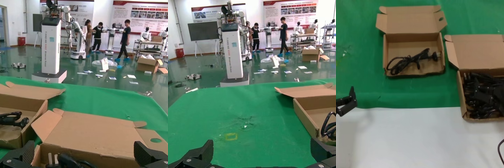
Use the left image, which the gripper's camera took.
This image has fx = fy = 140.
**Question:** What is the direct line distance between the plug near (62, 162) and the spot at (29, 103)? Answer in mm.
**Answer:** About 285 millimeters apart.

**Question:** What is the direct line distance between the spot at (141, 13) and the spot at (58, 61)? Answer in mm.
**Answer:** About 5282 millimeters apart.

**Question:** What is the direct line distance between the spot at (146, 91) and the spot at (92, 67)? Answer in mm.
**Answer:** About 1946 millimeters apart.

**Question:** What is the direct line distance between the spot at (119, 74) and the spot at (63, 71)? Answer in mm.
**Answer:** About 1881 millimeters apart.

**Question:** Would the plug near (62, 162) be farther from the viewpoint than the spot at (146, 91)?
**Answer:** no

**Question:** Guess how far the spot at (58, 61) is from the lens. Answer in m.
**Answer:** 2.692 meters or so.

